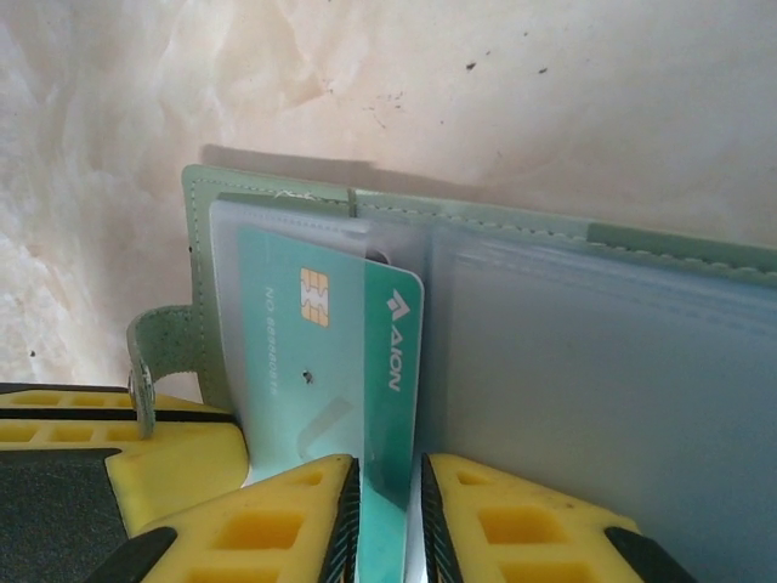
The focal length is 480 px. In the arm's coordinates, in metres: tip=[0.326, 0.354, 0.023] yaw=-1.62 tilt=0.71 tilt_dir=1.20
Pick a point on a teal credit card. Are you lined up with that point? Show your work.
Teal credit card: at (328, 352)
Where the gripper would land if it went straight down: (400, 471)
Offset right in the picture ≈ -0.019 m
Offset up in the picture ≈ 0.021 m
Picture right, in the arm's axes = (cos(yaw), sin(yaw)) = (cos(-1.62), sin(-1.62)) = (-0.049, -0.999)
Picture up, in the arm's axes = (-sin(yaw), cos(yaw)) = (0.999, -0.049)
Move = offset right * picture right + offset up * picture up = -0.019 * (-0.049, -0.999) + 0.021 * (0.999, -0.049) = (0.022, 0.018) m
New position = tip + move = (0.326, 0.354) + (0.022, 0.018) = (0.348, 0.372) m
Distance to move = sqrt(0.022^2 + 0.018^2) = 0.028 m
Lined up (within 0.02 m)? 0.028 >= 0.02, so no
